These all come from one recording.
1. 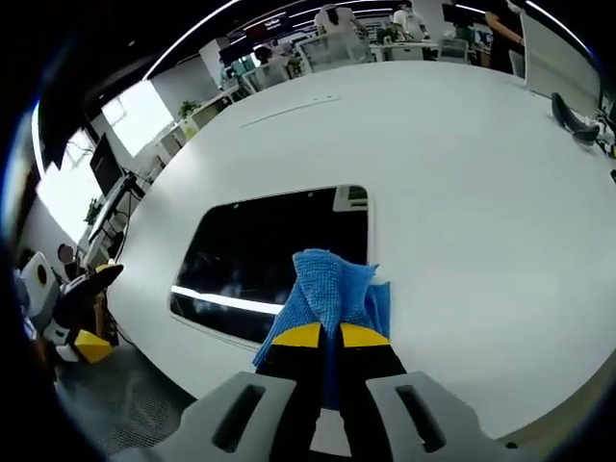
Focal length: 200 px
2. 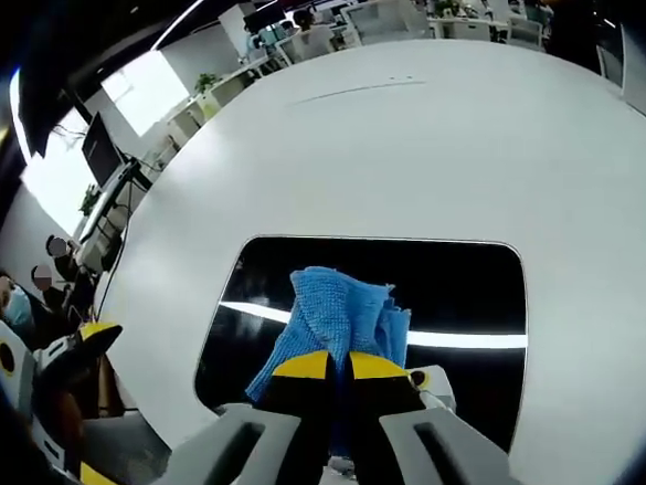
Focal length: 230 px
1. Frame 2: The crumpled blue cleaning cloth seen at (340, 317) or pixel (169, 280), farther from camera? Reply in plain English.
The farther one is pixel (169, 280).
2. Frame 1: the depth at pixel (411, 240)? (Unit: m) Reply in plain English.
Somewhere near 0.155 meters.
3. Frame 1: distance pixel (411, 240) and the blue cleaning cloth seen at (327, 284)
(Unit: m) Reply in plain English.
Best guess: 0.085 meters.
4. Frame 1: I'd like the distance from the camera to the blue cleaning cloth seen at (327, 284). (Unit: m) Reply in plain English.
The depth is 0.114 meters.
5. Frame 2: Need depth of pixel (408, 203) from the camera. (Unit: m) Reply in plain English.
Estimated at 0.180 meters.
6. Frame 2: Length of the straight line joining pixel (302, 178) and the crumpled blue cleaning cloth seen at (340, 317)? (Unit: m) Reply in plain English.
Roughly 0.182 meters.
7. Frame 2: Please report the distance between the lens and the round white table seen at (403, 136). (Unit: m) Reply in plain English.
0.236 meters.
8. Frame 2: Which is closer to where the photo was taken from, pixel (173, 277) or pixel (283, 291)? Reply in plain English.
Pixel (283, 291), it seems.
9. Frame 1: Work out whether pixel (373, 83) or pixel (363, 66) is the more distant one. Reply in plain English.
Pixel (363, 66), by depth.
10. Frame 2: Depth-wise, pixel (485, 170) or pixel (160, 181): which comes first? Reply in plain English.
It's pixel (485, 170).
